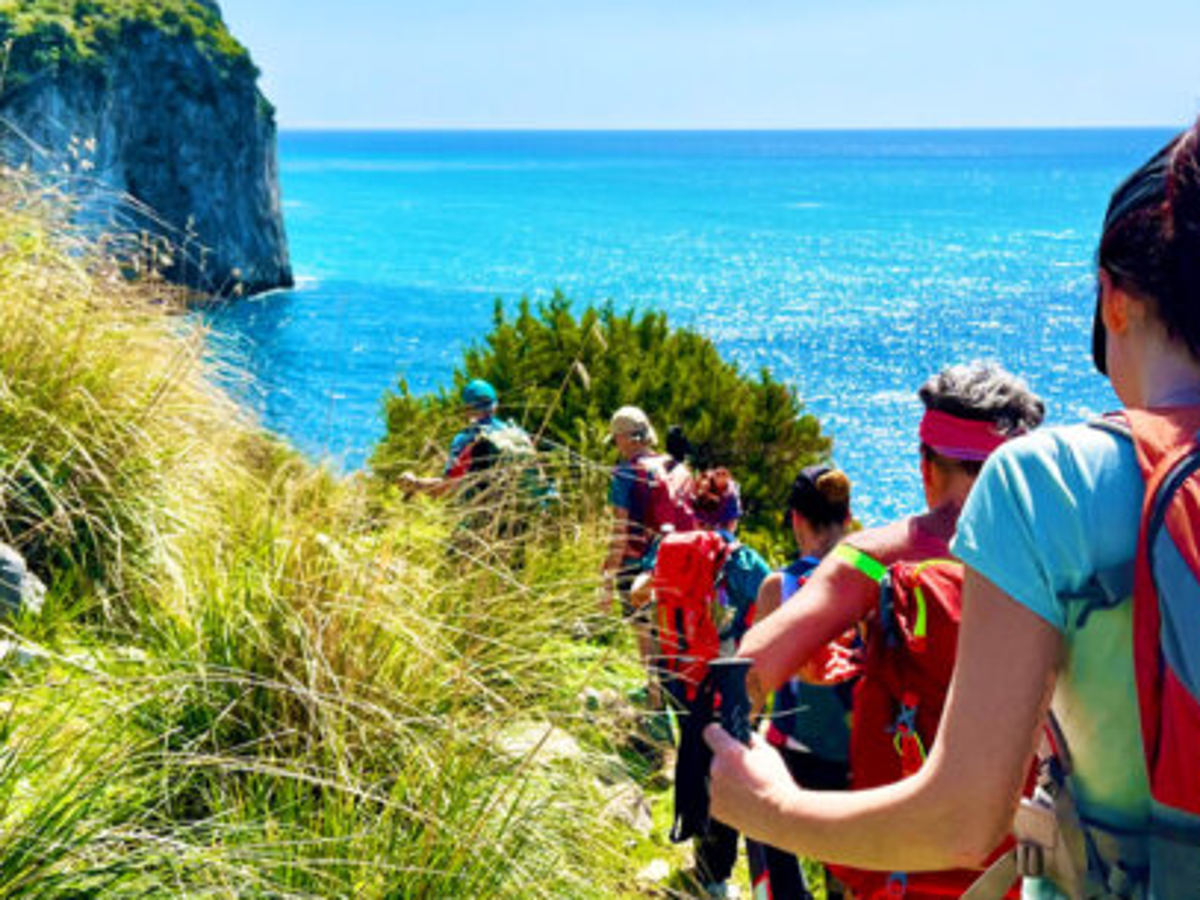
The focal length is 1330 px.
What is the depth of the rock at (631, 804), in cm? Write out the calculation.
Endpoints: (631, 779), (631, 830)
True size ≈ 16.3 cm
Size in pixels = 830 − 779 = 51 px
Depth = focal length × true size ÷ size in pixels = 1330 × 16.3 ÷ 51 = 425.1 cm
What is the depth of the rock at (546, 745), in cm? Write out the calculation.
Endpoints: (495, 743), (579, 743)
True size ≈ 22.5 cm
Size in pixels = 579 − 495 = 84 px
Depth = focal length × true size ÷ size in pixels = 1330 × 22.5 ÷ 84 = 356.2 cm
